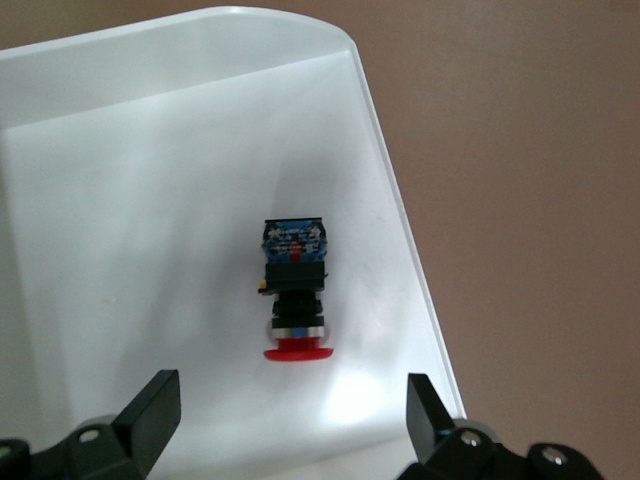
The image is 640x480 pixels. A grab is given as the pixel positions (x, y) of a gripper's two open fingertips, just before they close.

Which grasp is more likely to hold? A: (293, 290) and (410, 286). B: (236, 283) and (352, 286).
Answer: B

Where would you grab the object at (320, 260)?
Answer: [[245, 289], [343, 286]]

